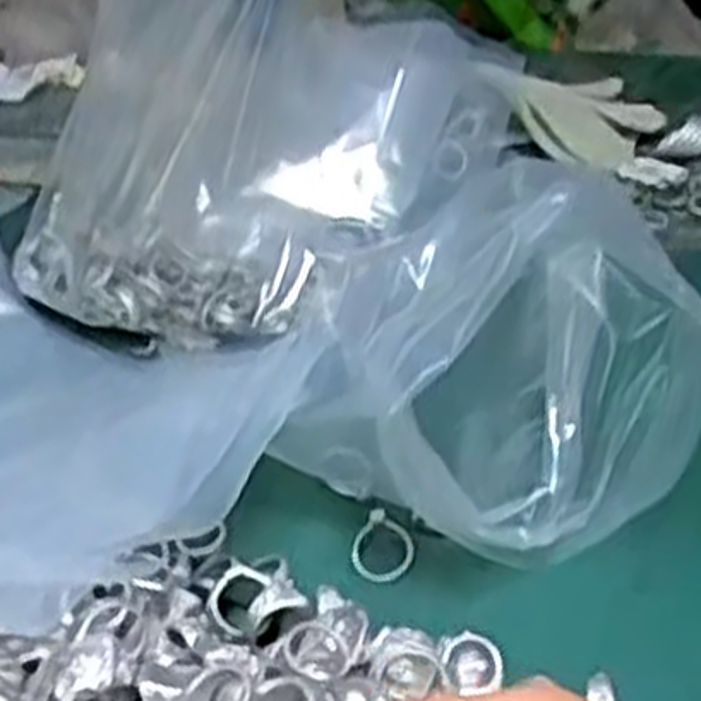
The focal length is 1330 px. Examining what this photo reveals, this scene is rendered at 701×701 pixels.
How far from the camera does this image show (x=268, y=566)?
0.550 metres

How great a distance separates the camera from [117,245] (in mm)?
695

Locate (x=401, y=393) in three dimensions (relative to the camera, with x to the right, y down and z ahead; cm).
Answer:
(1.9, 1.6, 49.1)

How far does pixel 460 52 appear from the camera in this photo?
2.677ft

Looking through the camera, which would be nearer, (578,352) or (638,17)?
(578,352)

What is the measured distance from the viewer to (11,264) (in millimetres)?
747

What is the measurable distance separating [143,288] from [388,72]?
0.218m

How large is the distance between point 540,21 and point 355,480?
4.563 feet

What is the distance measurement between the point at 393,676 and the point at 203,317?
0.288 m

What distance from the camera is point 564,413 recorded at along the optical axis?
542mm

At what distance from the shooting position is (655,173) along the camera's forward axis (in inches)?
30.30

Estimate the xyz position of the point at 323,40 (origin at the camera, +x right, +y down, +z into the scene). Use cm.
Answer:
(-1.7, -19.1, 82.4)

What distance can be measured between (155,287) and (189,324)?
0.086 ft

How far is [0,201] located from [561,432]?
477 millimetres

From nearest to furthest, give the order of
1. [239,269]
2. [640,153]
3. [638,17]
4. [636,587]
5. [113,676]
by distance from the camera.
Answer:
[113,676] → [636,587] → [239,269] → [640,153] → [638,17]

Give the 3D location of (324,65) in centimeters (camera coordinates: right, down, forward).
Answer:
(-1.6, -17.4, 81.6)

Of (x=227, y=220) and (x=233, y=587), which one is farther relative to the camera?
(x=227, y=220)

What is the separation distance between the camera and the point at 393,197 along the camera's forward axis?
0.780 metres

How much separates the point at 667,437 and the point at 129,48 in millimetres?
369

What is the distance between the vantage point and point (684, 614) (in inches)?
20.73

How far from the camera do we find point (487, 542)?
0.534 meters

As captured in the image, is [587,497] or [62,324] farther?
[62,324]

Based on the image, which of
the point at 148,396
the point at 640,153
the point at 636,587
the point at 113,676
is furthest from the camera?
the point at 640,153
